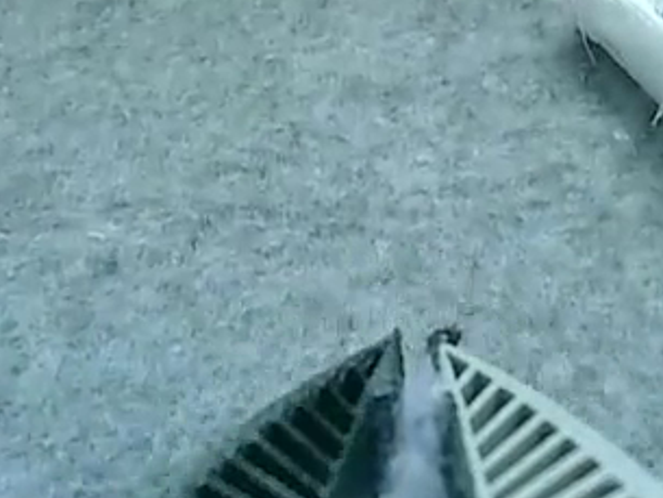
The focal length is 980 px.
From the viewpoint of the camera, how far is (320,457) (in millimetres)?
109

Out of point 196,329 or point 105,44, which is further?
point 105,44

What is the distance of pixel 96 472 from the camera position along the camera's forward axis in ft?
0.650

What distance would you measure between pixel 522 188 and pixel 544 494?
0.387 feet

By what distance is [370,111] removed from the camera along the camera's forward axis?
23.0 centimetres

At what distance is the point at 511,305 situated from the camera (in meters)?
0.197

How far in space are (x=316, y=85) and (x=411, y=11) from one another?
3.2 centimetres

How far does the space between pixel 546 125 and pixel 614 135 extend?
0.050 ft

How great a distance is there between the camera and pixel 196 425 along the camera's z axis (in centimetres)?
19.9

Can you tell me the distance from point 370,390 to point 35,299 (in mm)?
122

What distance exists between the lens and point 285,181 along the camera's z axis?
0.225m

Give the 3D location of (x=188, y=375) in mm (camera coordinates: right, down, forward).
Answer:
(-29, 26, 205)

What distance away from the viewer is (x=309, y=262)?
21.2 cm

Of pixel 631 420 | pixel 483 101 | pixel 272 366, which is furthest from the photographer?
pixel 483 101

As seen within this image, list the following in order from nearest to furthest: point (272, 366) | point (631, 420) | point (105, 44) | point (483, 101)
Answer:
point (631, 420), point (272, 366), point (483, 101), point (105, 44)

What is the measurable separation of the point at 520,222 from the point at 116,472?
0.095 metres

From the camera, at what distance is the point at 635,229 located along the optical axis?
0.653 feet

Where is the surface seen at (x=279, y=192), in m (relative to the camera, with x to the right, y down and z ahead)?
(-0.012, -0.013, 0.223)

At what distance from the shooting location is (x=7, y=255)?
230mm

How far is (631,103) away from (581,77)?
14mm

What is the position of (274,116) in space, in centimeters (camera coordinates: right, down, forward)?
(-1.3, -3.2, 23.5)

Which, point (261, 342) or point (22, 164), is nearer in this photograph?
point (261, 342)

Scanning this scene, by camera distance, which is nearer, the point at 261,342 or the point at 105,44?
the point at 261,342
